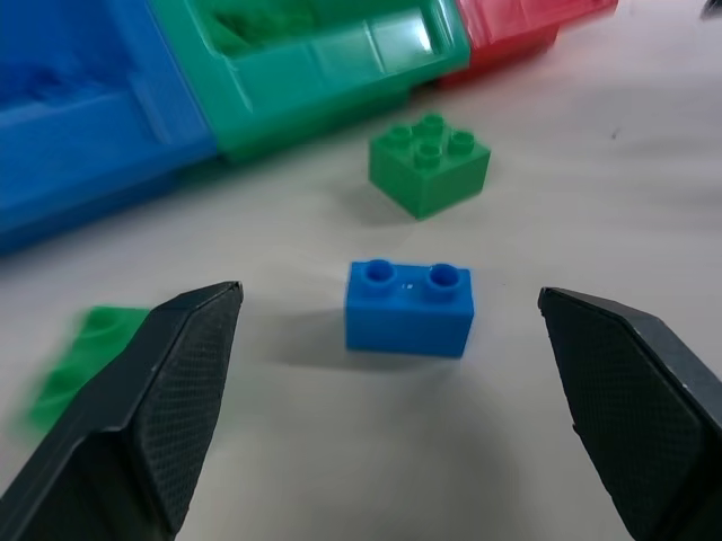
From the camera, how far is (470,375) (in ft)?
0.374

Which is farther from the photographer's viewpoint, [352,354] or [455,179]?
[455,179]

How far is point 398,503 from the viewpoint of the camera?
0.301 ft

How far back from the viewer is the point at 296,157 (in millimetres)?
195

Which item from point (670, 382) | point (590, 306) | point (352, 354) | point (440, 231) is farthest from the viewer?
point (440, 231)

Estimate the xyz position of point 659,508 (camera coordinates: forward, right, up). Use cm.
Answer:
(6.3, 4.3, -3.4)

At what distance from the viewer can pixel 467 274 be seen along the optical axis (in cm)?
11.2

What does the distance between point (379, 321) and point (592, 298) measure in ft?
0.159

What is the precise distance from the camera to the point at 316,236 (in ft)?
0.516

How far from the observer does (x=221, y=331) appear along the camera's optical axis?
9.1cm

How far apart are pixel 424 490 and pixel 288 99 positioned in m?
0.128

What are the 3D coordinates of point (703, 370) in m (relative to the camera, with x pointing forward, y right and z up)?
(0.064, 0.050, -0.014)

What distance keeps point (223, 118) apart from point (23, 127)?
55 mm

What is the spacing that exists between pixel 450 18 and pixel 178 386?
0.193 m

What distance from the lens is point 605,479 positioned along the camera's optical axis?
0.245 feet

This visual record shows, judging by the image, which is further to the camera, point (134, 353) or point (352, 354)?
point (352, 354)

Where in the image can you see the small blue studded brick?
[406,306]

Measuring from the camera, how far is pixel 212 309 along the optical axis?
8.6 cm
